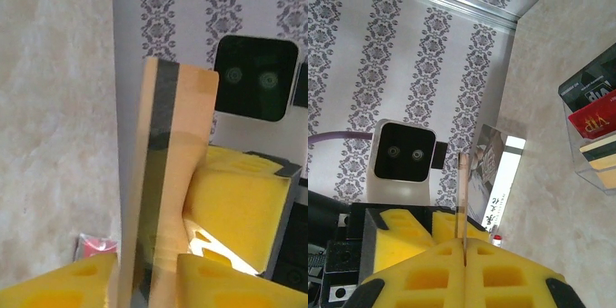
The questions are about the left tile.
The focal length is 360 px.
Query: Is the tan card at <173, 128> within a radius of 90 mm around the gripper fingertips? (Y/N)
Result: Y
